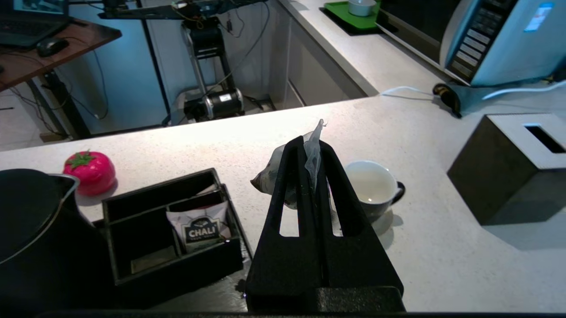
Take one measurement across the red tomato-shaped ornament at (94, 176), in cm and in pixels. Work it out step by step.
True size ≈ 8.3 cm
Opposite edges: (76, 152), (106, 192)
Size in the image = √((106 − 76)² + (192 − 152)²) = 50 px
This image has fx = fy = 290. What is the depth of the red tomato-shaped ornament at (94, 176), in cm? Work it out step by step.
Depth = focal length × true size / size in the image = 290 × 8.3 / 50 = 48.1 cm
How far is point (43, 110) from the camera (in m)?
1.603
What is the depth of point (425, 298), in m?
0.411
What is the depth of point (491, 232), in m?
0.487
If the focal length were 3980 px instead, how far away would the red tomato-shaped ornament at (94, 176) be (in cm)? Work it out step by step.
Depth = focal length × true size / size in the image = 3980 × 8.3 / 50 = 660.7 cm
